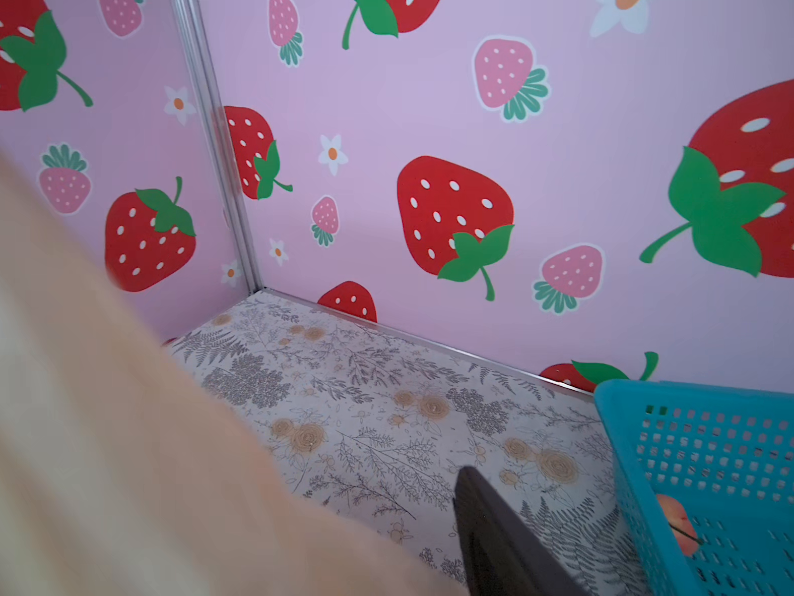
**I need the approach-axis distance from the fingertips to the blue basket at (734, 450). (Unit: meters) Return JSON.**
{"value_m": 0.149}

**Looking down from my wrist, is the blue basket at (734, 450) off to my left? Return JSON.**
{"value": false}

